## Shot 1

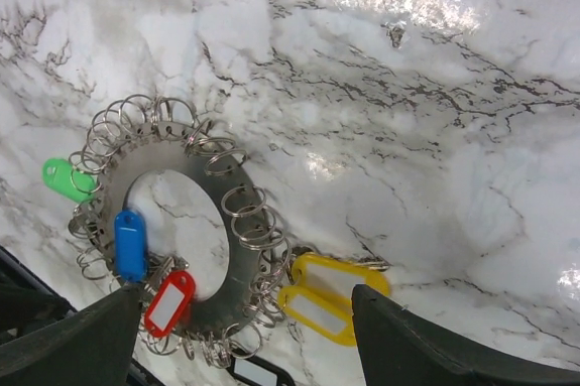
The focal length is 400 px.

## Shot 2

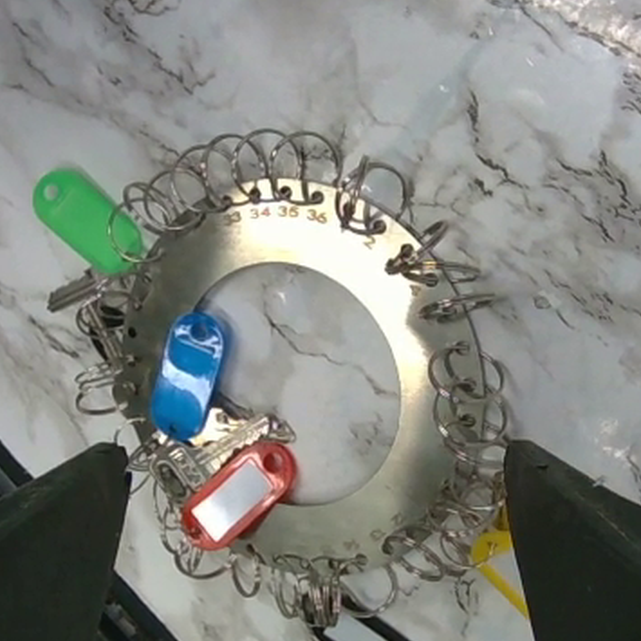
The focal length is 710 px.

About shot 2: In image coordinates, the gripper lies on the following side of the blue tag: right.
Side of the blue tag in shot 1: left.
